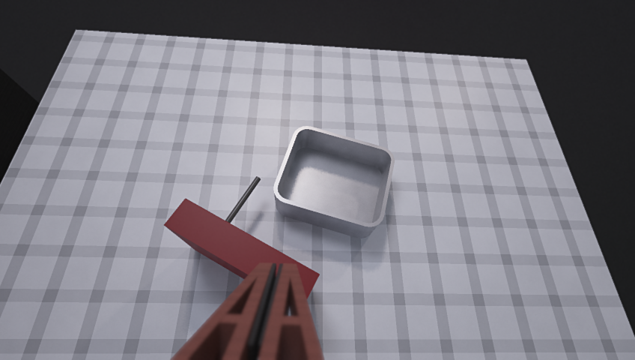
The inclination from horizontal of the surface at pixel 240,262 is 0 deg.
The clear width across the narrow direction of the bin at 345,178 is 9.4 cm.
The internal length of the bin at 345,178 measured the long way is 11.4 cm.
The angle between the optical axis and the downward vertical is 26 deg.
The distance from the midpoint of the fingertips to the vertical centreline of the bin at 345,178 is 14.9 cm.
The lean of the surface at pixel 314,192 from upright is 90 deg.
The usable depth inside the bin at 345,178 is 4.2 cm.
